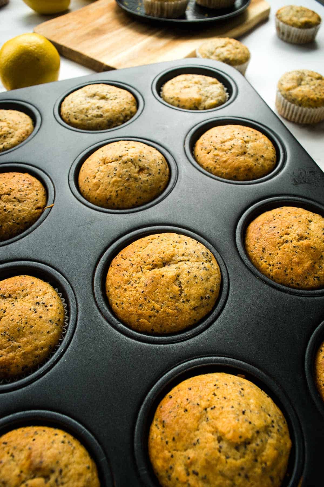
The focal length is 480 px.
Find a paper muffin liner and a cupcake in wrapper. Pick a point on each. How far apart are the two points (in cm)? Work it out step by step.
Paper muffin liner: at (236, 66), depth ≈ 59.2 cm
Cupcake in wrapper: at (226, 52), depth ≈ 58.9 cm
Offset in the image plane ≈ 2.1 cm
Depth offset = 59.2 - 58.9 = 0.3 cm
Total distance = √(offset in the image plane² + depth offset²) = √(2.1² + 0.3²) = 2.1 cm
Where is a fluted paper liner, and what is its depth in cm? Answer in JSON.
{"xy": [295, 33], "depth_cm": 67.0}
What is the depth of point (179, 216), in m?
0.426
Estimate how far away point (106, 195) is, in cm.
44.3
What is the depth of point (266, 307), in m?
0.380
